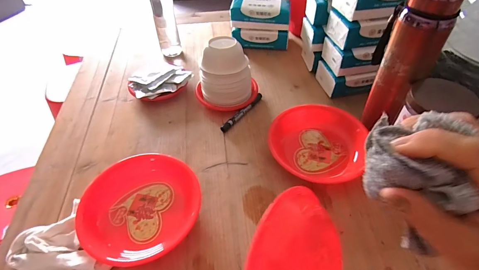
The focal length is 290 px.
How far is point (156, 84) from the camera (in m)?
0.673
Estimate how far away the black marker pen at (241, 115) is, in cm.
63.7
